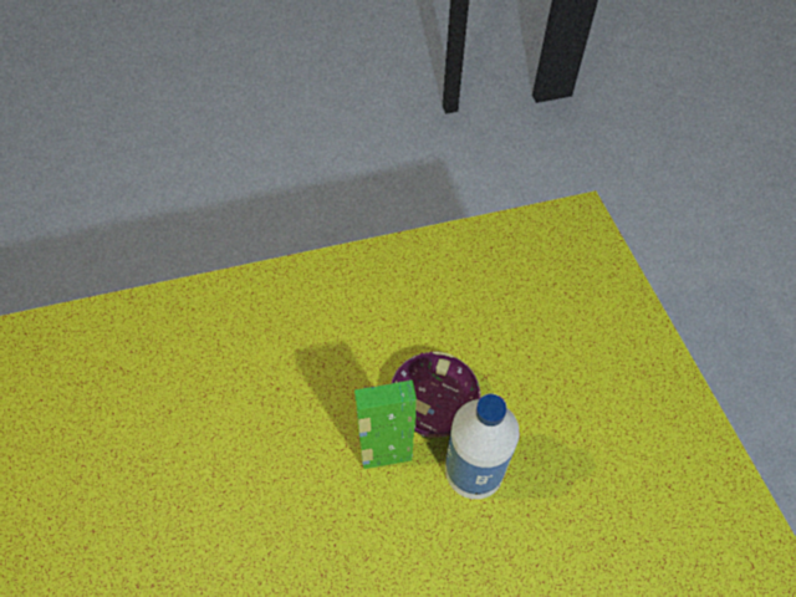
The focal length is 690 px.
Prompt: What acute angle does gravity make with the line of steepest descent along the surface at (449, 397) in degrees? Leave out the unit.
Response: 90

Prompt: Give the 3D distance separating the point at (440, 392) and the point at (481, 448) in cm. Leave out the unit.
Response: 19

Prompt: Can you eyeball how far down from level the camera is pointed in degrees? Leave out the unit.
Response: 56

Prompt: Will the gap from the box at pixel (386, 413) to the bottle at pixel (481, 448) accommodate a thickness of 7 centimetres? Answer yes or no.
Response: No.

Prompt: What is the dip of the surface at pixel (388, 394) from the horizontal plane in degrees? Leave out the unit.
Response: 0

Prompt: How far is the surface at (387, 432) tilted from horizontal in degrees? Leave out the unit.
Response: 90

